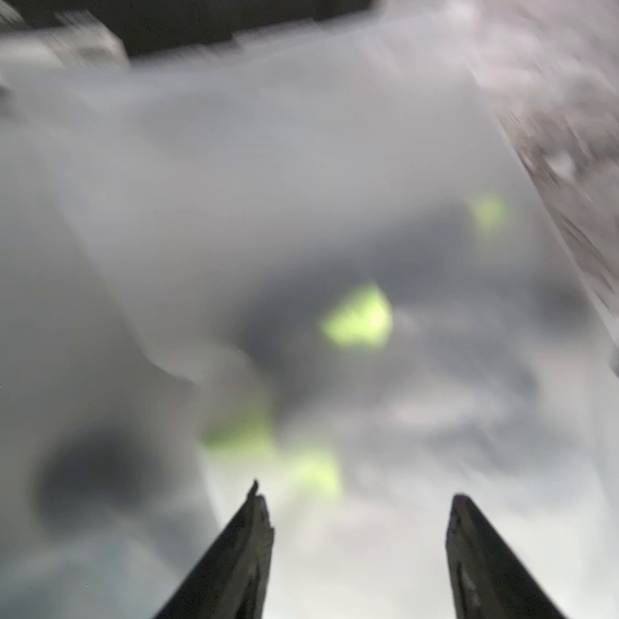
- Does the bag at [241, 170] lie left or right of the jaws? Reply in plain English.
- My answer: left.
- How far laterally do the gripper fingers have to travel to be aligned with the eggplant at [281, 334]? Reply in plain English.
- From here, 4.1 cm left.
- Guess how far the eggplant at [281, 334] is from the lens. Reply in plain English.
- It's roughly 19.0 cm from the lens.
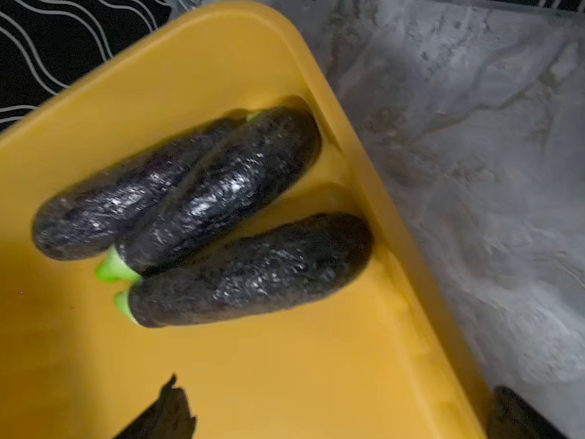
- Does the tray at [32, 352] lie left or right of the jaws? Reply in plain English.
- My answer: left.
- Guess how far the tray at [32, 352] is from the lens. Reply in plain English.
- It's roughly 19.5 cm from the lens.
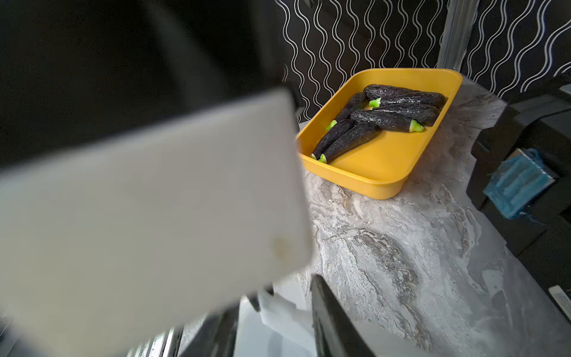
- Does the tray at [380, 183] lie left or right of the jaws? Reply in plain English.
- My answer: right.
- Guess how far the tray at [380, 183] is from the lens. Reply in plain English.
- It's roughly 34.1 cm from the lens.
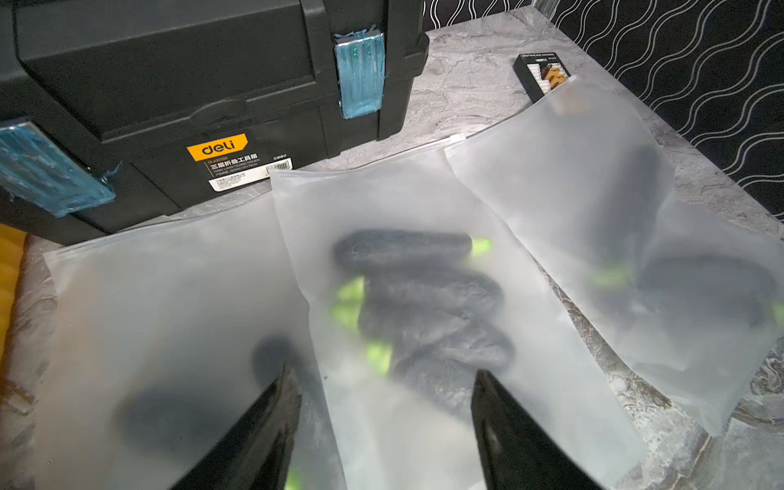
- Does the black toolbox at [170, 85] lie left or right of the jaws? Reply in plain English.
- My answer: left.
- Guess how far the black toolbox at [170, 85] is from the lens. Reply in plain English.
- It's roughly 19.6 cm from the lens.
